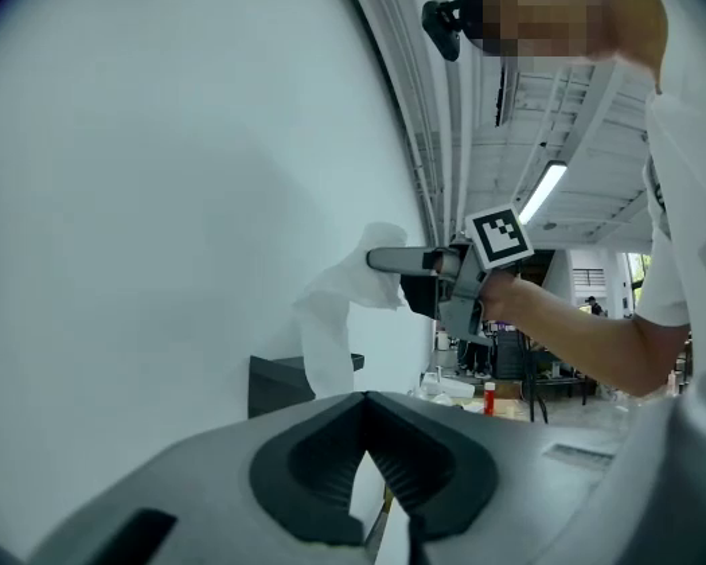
What distance is the holder at (277, 382) from the camera at? A rough figure will do. Use a full sentence.
The holder at (277, 382) has a depth from the camera of 25 centimetres.

Which one is more distant from the lens: point (379, 249) or point (261, 328)? Use a full sentence.
Measured from the camera, the farther of point (379, 249) and point (261, 328) is point (261, 328).

Does the camera see point (260, 218) at a greater distance than point (441, 242)?
No.

Taking depth into account, what's the distance between the holder at (277, 382) and point (190, 409)? A rough figure will do. Use a full sentence.
Between the holder at (277, 382) and point (190, 409), the distance is 12 centimetres.

How far back from the lens is point (480, 183)? A rough figure will do. Tell me briefly.
Point (480, 183) sits 223 centimetres from the camera.

Along the viewing direction, how far away is point (535, 265)? A rough figure will do. Tell me briefly.
The z-distance from the camera to point (535, 265) is 351 centimetres.

What's the distance between point (480, 183) and point (261, 328)? A rough figure will do. Tell me briefly.
The distance of point (480, 183) from point (261, 328) is about 296 centimetres.

Tell me the distance from the camera to point (190, 409). A rough figure will do. Tell me briefly.
The distance from the camera to point (190, 409) is 17 centimetres.

